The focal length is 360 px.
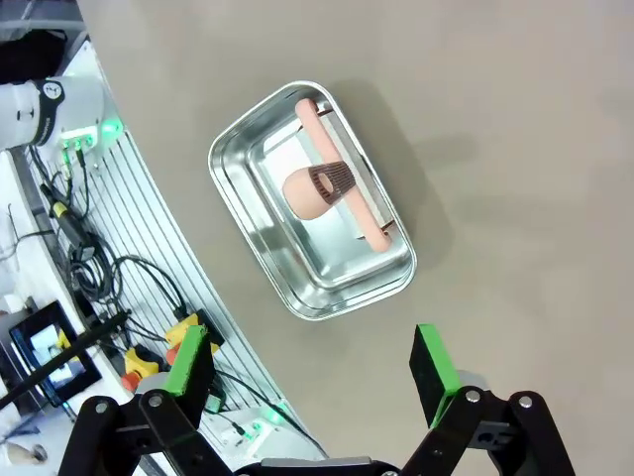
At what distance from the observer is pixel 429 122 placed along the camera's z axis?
285 mm

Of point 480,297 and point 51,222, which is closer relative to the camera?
point 480,297

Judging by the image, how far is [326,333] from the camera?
1.256 ft

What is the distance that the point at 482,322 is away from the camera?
0.321 m

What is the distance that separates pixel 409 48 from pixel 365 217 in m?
0.153

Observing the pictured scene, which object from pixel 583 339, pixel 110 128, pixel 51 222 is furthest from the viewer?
pixel 51 222

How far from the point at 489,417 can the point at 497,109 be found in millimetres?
259

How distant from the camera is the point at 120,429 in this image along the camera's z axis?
3.26 inches

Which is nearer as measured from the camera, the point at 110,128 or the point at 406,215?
the point at 406,215

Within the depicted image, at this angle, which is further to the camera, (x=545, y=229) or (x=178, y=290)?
(x=178, y=290)

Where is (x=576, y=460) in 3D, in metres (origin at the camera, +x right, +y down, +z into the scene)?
(0.345, 0.290, 0.326)

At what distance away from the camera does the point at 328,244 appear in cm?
35.1

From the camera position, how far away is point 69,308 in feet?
2.463

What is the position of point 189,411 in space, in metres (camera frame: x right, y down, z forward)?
(-0.041, 0.053, 0.101)

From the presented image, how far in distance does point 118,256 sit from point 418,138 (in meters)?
0.647

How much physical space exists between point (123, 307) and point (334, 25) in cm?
72.1

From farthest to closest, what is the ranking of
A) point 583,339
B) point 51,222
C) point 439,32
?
point 51,222 → point 583,339 → point 439,32

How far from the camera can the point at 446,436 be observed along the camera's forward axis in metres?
0.078

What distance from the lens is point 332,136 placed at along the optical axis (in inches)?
10.64

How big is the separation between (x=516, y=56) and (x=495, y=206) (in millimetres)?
134

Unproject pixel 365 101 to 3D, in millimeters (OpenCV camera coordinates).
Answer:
(41, -125, 297)

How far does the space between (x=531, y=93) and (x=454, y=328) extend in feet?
0.758

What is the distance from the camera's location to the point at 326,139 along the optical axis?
0.258 meters
